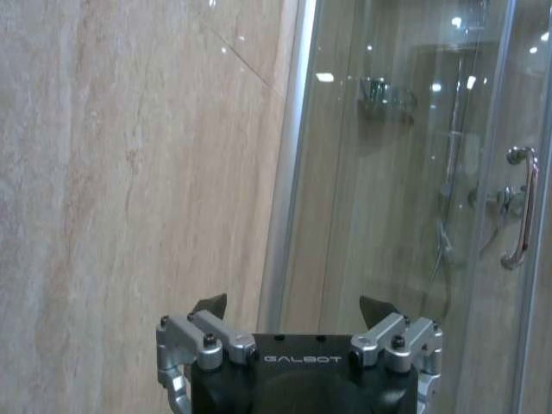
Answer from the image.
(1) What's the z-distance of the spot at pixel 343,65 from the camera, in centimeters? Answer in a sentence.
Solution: The range from the camera to the spot at pixel 343,65 is 61.4 cm.
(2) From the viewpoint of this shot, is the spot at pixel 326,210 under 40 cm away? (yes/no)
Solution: no
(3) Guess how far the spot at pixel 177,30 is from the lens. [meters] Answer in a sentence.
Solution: From where the picture was taken, the spot at pixel 177,30 is about 0.347 m away.
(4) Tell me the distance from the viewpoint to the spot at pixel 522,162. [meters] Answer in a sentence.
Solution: The z-distance from the camera to the spot at pixel 522,162 is 0.472 m.
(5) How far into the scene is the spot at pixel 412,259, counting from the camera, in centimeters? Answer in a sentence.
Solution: From the lens, the spot at pixel 412,259 is about 53.2 cm away.
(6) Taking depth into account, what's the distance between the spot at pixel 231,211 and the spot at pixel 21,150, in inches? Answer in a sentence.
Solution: From the spot at pixel 231,211 to the spot at pixel 21,150 it is 11.7 in.
